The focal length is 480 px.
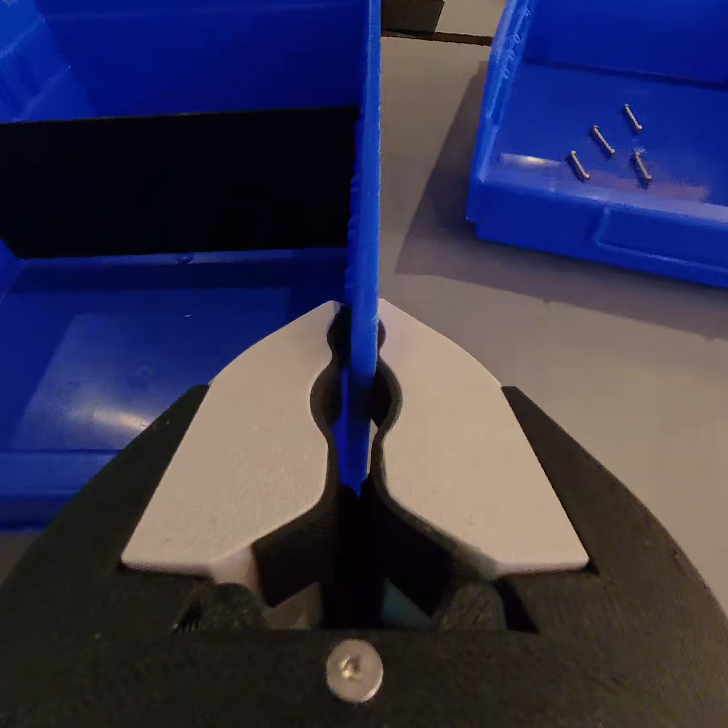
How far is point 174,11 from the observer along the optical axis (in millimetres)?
274

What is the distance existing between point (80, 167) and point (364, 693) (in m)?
0.237

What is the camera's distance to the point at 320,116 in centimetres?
19.1

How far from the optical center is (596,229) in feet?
0.756

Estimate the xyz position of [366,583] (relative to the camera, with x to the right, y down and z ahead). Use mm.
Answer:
(0, 75, 171)

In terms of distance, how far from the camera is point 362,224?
0.125 metres

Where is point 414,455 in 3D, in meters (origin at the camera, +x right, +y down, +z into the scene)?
(0.008, 0.015, 0.081)

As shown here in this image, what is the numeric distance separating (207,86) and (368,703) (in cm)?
35.4

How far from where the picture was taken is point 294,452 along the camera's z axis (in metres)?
0.081

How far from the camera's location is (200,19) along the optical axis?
27.8 cm

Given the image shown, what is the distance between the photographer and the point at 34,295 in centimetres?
24.2

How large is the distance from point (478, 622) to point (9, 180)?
0.858 feet

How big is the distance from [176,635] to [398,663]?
2.6 cm

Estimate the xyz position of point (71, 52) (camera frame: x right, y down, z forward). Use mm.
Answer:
(-184, -196, 288)

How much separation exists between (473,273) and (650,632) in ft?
0.729

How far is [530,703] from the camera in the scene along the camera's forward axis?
50 millimetres

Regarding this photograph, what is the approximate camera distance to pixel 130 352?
0.221m
